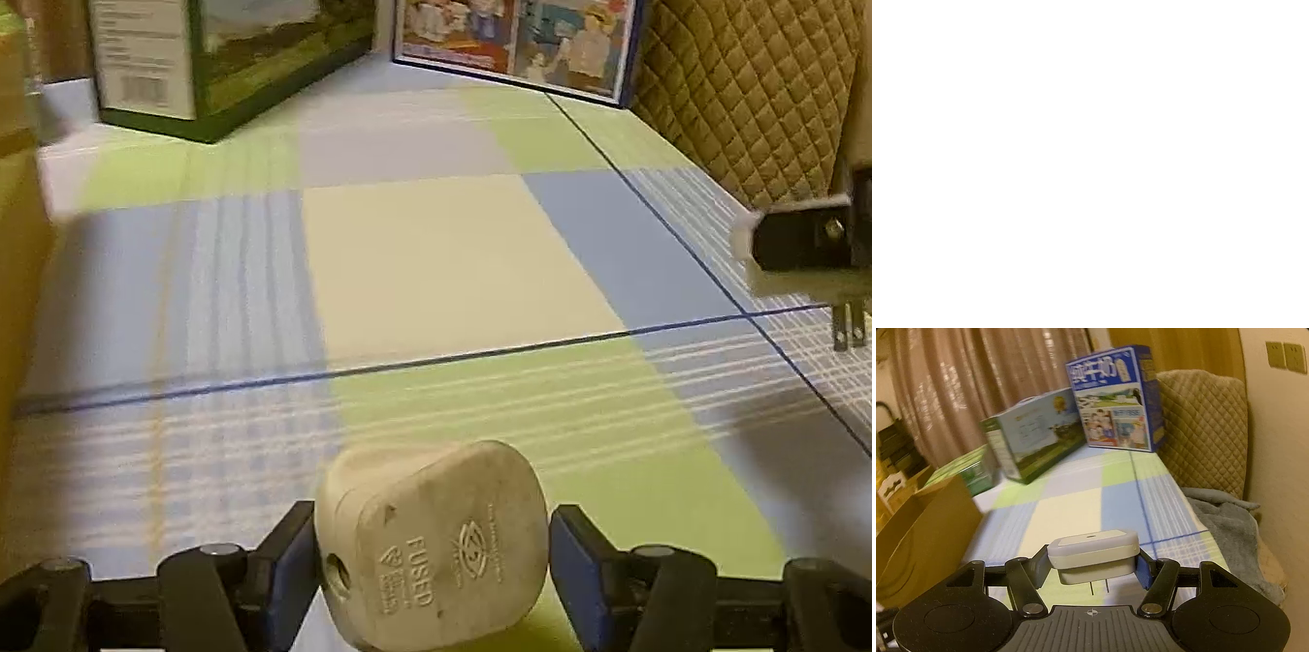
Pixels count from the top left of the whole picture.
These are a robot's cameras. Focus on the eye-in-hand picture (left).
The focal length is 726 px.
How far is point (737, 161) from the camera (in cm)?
79.0
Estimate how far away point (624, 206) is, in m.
0.455
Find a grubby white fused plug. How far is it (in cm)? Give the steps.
Pixel: (432, 557)
Endpoints: (428, 445), (436, 651)
Size in pixels = √((436 − 428)² + (651 − 445)²) = 206 px
Physical size ≈ 4.1 cm
Distance = focal length × physical size / size in pixels = 726 × 4.1 / 206 = 14.4 cm
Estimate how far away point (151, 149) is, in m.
0.481
